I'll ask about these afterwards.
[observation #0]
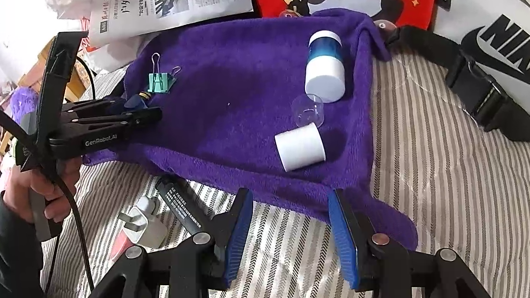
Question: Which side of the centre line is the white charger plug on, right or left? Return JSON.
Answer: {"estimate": "left"}

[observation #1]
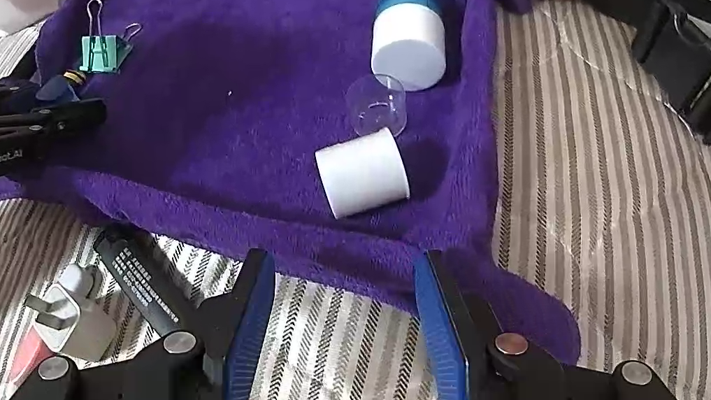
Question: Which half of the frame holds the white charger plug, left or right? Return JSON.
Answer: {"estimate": "left"}

